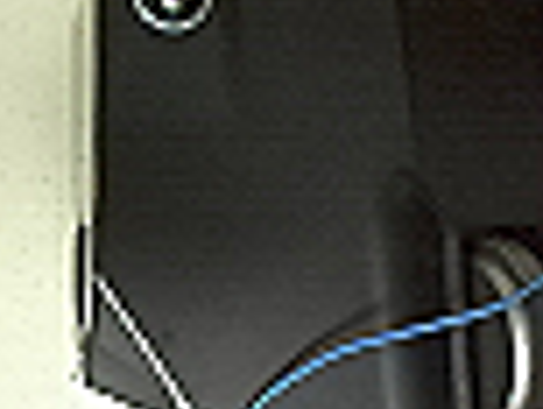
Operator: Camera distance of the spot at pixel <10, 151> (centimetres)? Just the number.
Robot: 69.4
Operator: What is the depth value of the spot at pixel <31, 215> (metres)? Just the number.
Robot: 0.691
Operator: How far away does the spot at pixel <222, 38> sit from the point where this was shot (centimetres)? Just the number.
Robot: 45.7
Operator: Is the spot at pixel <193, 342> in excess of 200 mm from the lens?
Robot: yes
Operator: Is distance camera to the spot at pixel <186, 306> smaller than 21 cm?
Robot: no
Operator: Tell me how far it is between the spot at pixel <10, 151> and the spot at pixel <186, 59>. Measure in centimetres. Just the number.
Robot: 32.9
